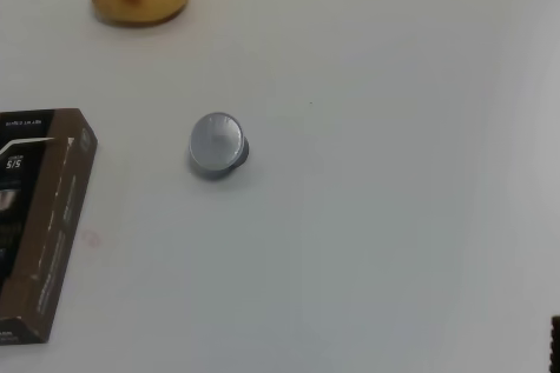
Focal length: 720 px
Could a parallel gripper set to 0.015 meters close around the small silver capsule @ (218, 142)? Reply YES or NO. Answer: NO.
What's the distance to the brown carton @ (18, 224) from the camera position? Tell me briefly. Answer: The brown carton @ (18, 224) has a depth from the camera of 39 centimeters.
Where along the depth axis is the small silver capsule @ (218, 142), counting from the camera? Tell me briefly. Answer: The range from the camera to the small silver capsule @ (218, 142) is 42 centimeters.
